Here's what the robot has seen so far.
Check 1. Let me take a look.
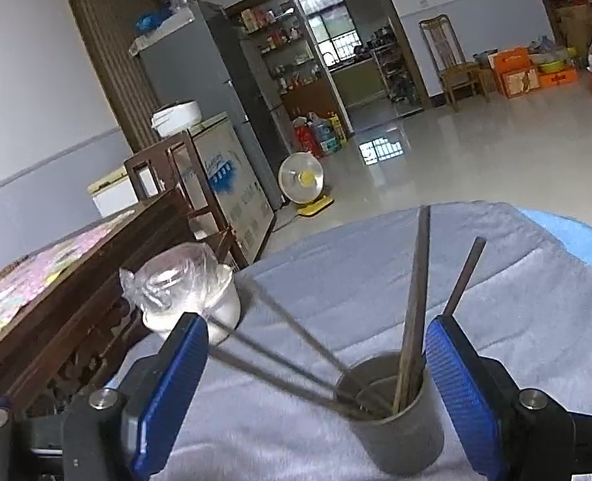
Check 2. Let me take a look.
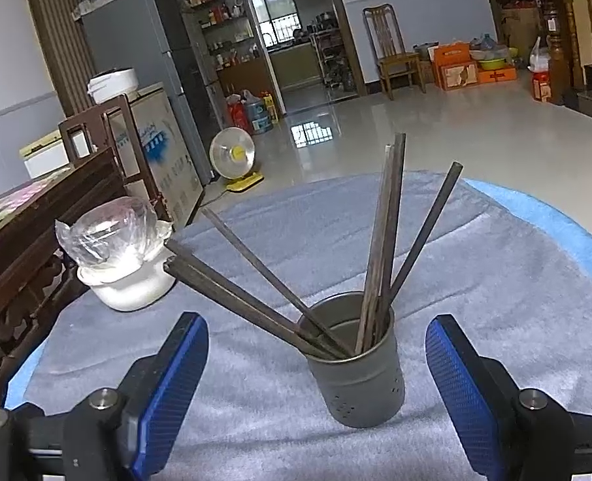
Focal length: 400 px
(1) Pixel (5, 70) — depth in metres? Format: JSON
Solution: {"value_m": 1.70}
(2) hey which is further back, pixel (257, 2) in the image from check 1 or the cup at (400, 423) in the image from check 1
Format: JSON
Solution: {"value": "pixel (257, 2) in the image from check 1"}
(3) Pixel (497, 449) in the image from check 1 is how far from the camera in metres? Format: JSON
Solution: {"value_m": 0.07}
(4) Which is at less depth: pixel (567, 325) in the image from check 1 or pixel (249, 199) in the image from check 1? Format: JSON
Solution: {"value": "pixel (567, 325) in the image from check 1"}
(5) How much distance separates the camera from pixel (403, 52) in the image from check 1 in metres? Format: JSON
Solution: {"value_m": 4.20}
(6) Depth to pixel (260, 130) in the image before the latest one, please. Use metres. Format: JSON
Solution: {"value_m": 3.17}
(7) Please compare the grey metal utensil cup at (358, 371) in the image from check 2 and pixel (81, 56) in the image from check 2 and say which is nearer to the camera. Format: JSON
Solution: {"value": "grey metal utensil cup at (358, 371) in the image from check 2"}
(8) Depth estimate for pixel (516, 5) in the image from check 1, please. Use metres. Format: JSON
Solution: {"value_m": 3.57}
